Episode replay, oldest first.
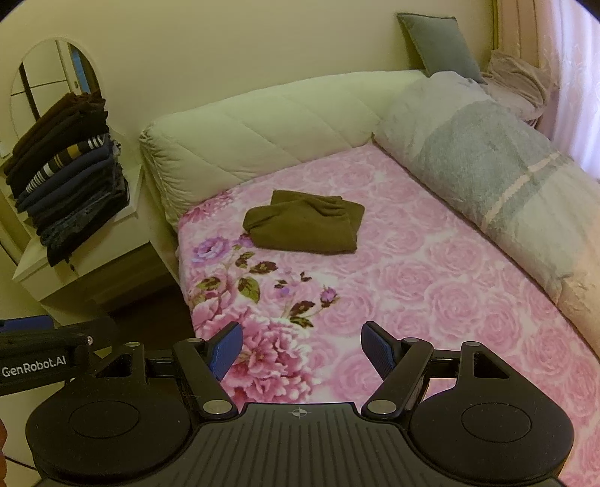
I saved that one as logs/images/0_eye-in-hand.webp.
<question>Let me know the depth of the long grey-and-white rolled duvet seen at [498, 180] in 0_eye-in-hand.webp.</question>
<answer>23.9 inches</answer>
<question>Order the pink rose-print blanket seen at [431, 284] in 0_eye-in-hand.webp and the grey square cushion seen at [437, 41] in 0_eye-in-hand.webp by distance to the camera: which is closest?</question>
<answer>the pink rose-print blanket</answer>
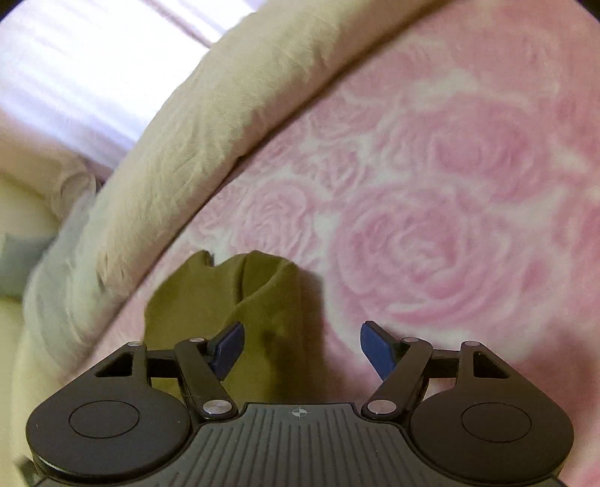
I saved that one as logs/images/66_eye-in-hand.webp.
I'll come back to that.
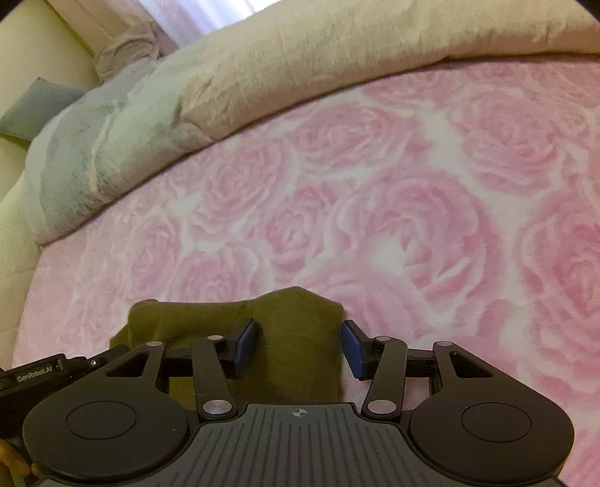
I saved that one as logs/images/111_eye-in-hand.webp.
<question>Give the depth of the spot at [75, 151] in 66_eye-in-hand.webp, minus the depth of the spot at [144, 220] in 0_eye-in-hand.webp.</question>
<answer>14.2 inches</answer>
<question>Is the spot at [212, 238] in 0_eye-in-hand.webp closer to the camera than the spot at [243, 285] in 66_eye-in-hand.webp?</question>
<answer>nope</answer>
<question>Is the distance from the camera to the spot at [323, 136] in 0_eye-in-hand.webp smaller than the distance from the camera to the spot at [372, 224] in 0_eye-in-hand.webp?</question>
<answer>nope</answer>
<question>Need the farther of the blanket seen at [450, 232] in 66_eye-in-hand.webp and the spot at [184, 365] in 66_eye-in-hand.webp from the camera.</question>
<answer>the blanket seen at [450, 232] in 66_eye-in-hand.webp</answer>
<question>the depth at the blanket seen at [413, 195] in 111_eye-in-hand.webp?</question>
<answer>7.8 inches</answer>
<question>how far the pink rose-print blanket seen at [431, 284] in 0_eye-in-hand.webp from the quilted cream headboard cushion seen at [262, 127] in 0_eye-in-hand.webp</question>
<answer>28.9 inches</answer>
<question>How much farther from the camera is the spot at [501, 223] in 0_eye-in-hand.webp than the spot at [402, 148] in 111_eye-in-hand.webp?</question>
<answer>14.2 inches</answer>
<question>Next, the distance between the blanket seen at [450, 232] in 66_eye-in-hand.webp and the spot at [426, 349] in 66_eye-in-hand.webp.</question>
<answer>4.1 inches</answer>
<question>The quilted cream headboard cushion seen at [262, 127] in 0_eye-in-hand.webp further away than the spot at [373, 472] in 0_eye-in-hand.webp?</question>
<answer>yep</answer>
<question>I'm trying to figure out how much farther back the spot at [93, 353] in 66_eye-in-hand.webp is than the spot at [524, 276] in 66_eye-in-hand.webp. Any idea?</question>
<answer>18.6 inches</answer>
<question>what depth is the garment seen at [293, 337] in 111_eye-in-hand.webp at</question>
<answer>5.4 inches</answer>
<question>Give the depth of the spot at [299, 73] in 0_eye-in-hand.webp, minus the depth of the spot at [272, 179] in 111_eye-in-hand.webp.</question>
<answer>26.5 inches</answer>
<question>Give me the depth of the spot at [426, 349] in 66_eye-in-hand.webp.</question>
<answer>3.5 inches</answer>
